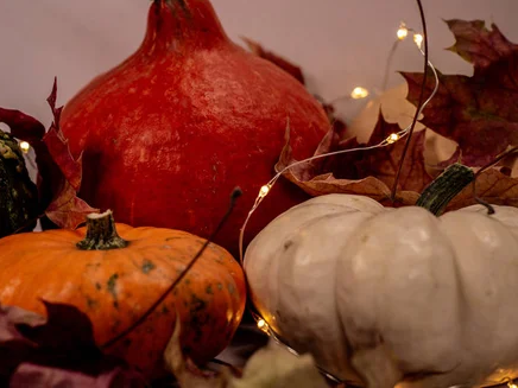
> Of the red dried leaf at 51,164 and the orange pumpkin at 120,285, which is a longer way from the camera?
It's the red dried leaf.
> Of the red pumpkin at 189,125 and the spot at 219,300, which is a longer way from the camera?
It's the red pumpkin at 189,125.
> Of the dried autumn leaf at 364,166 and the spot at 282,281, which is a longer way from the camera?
It's the dried autumn leaf at 364,166.
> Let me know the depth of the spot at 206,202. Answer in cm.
Maybe 61.7 cm.
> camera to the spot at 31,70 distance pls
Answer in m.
The spot at 31,70 sits about 0.825 m away.
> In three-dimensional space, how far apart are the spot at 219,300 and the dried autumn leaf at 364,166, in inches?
Approximately 6.8 in.
